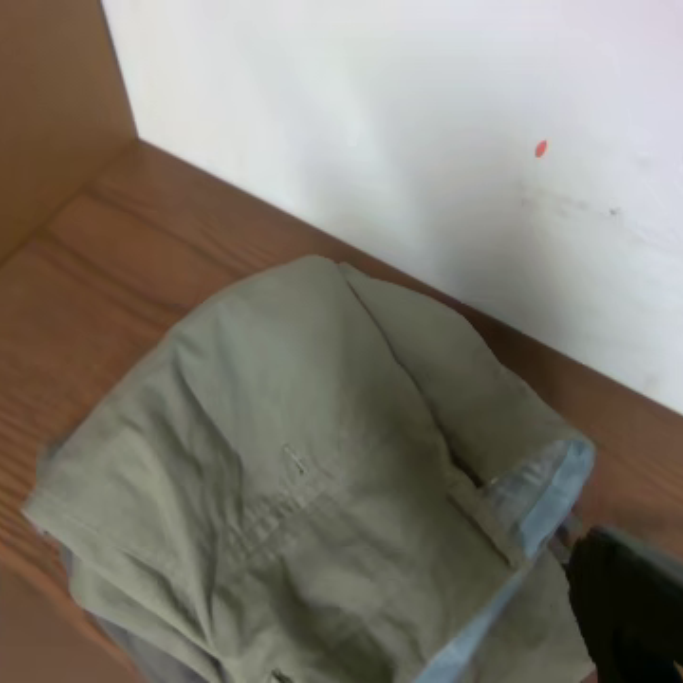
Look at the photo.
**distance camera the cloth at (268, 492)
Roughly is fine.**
0.37 m

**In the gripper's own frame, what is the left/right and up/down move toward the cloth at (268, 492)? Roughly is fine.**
0.01 m left / 0.17 m down

